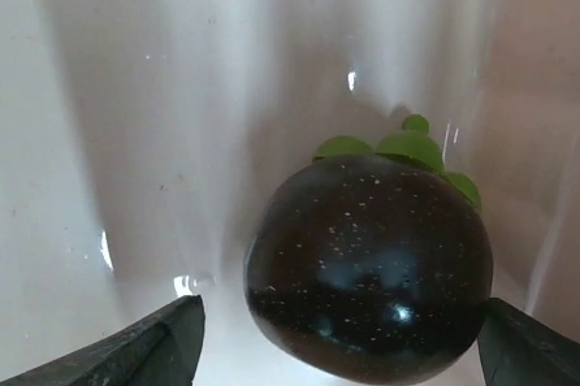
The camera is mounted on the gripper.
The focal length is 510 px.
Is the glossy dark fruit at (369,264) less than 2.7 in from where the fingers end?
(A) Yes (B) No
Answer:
A
